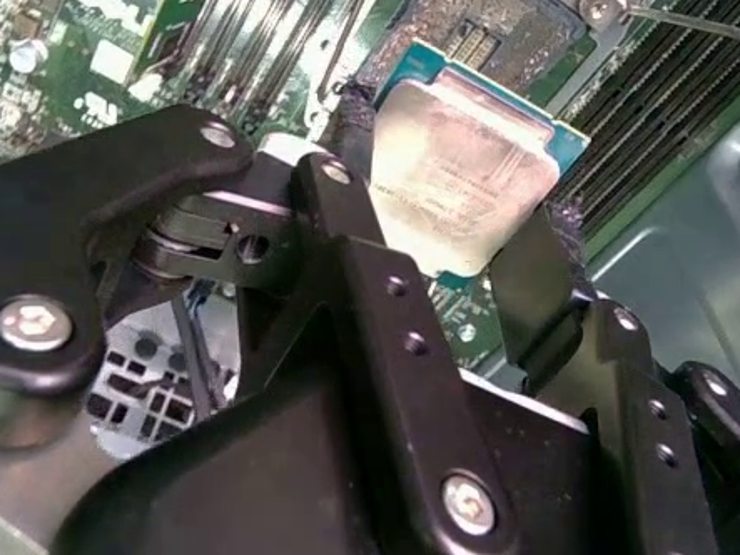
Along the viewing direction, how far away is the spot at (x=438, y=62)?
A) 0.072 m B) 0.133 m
B

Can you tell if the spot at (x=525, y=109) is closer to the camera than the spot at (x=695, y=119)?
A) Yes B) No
A

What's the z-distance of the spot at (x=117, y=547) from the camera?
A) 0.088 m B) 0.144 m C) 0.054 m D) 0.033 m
C

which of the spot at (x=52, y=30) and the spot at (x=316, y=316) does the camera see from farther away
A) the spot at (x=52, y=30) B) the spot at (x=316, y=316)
A

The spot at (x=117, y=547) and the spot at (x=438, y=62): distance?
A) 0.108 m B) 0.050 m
A

